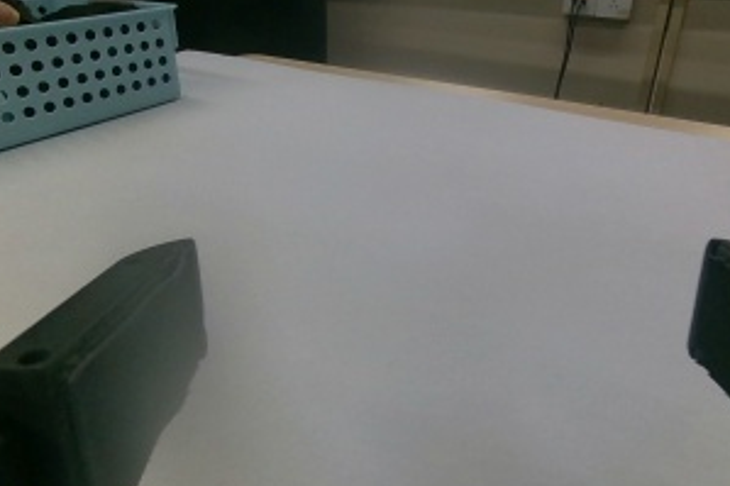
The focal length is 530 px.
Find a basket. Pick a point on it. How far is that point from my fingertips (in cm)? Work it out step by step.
Where the fingertips would meet: at (441, 255), depth ~ 11.2 cm
Basket: at (30, 72), depth ~ 38.2 cm
Forward = object depth - fingertip depth = 38.2 - 11.2 = 27.0 cm
Right of the fingertips ~ -27.6 cm
Down from the fingertips ~ -11.7 cm
Distance = sqrt(forward**2 + right**2 + down**2) = sqrt(27.0**2 + (-27.6)**2 + (-11.7)**2) = 40.3 cm
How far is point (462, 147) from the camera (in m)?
0.380
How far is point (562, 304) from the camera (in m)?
0.227
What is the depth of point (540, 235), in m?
0.276
